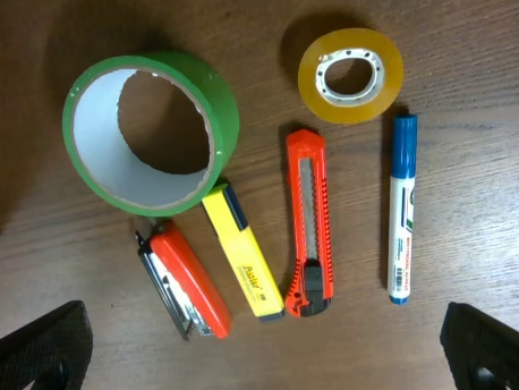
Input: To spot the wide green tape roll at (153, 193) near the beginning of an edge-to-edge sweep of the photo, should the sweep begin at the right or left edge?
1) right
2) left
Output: 2)
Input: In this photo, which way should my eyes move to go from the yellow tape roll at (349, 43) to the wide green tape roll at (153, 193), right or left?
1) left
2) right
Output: 1)
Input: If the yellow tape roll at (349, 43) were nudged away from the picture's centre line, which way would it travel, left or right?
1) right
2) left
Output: 1)
